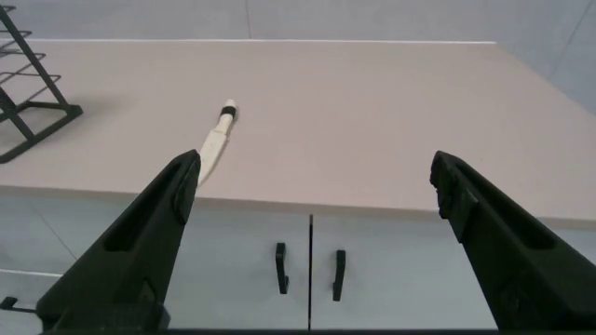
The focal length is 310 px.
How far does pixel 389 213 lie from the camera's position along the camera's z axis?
0.332 m

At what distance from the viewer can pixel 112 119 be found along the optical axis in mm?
456

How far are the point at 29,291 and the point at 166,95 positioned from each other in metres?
0.562

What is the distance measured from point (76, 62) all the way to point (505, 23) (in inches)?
38.30

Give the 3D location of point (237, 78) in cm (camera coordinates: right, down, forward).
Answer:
(-10.6, -15.8, 54.4)

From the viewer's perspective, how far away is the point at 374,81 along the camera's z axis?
0.534 metres

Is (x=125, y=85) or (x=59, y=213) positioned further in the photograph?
(x=125, y=85)

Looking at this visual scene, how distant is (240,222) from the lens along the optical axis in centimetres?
39.1

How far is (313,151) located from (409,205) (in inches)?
5.32

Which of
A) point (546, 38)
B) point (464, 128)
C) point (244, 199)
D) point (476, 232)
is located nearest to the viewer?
point (476, 232)

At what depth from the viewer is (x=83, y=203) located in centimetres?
39.5

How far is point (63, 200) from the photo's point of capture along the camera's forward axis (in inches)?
15.52

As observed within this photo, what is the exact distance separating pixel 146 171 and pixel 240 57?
1.120 feet

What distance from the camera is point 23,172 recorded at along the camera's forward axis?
14.83 inches

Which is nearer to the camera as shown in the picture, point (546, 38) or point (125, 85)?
point (125, 85)

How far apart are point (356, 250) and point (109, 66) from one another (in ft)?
1.904

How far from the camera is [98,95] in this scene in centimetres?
51.1

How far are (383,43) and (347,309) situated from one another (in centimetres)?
54.3

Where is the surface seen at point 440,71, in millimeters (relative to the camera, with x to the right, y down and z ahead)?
(268, -179, 567)

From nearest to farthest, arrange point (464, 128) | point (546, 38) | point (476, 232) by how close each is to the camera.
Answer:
point (476, 232) → point (464, 128) → point (546, 38)

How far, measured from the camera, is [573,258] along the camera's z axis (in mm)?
72

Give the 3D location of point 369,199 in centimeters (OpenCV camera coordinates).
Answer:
(8.0, 3.7, 33.7)

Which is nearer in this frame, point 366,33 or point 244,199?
point 244,199
